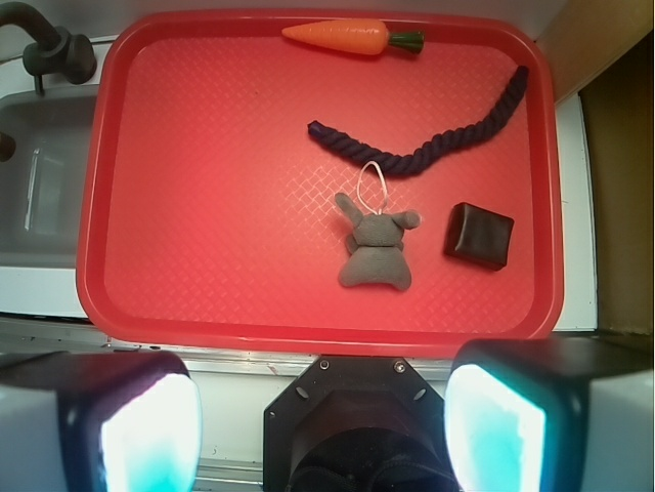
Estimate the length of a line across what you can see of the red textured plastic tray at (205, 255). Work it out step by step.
Real size ≈ 39.0 cm
Edges: (87, 174), (558, 190)
Size in the image = √((558 - 87)² + (190 - 174)²) = 471 px
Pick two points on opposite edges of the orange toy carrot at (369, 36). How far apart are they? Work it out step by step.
Real size ≈ 12.0 cm
Edges: (283, 29), (422, 41)
Size in the image = √((422 - 283)² + (41 - 29)²) = 140 px
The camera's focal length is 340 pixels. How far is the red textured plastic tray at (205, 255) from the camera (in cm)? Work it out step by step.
Depth = focal length × real size / size in the image = 340 × 39.0 / 471 = 28.2 cm
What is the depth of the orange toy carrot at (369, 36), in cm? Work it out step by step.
Depth = focal length × real size / size in the image = 340 × 12.0 / 140 = 29.1 cm
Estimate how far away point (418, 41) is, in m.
0.27
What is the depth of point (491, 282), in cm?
27.0
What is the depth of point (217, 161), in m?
0.28
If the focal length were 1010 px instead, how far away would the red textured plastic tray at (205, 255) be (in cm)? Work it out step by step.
Depth = focal length × real size / size in the image = 1010 × 39.0 / 471 = 83.6 cm
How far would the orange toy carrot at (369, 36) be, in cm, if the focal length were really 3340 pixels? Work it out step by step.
Depth = focal length × real size / size in the image = 3340 × 12.0 / 140 = 286.3 cm
